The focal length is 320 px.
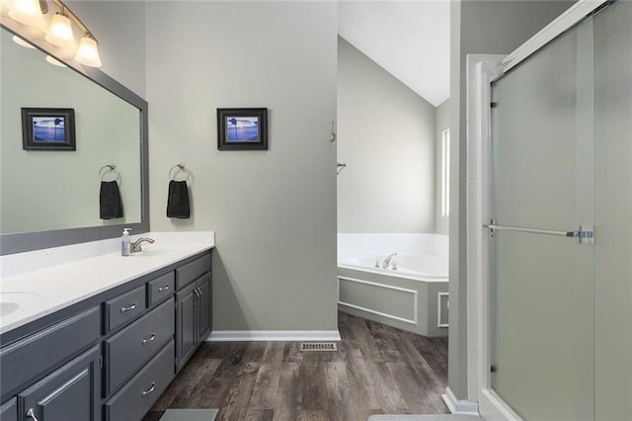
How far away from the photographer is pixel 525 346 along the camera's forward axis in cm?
154

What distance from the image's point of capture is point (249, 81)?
2.76 metres

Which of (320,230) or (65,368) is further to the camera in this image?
(320,230)

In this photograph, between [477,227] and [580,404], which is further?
[477,227]

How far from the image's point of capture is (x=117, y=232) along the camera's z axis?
2279 mm

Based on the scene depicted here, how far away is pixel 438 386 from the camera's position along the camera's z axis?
2.06 m

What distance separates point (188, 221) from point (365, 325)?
1913mm

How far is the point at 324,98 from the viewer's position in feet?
9.05

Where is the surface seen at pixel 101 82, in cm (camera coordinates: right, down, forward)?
(-142, -85, 213)

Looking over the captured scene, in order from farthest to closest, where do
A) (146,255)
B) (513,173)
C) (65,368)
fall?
(146,255) > (513,173) > (65,368)

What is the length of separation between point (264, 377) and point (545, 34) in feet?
8.00

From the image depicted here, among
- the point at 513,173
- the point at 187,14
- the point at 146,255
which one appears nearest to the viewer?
the point at 513,173

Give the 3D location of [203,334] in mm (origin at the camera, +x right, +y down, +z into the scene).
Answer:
(-886, 980, 2539)

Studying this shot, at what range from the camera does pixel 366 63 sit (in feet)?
14.3

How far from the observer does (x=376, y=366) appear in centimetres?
231

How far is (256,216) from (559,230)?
2099 mm

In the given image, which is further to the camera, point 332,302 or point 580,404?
point 332,302

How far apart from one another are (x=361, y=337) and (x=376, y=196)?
6.83ft

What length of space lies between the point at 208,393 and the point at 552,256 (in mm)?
2006

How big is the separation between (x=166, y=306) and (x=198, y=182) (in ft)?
3.91

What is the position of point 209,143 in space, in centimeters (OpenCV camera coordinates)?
(-91, -57, 276)

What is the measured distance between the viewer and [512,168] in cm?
162

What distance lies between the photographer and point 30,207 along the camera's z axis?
5.15 feet
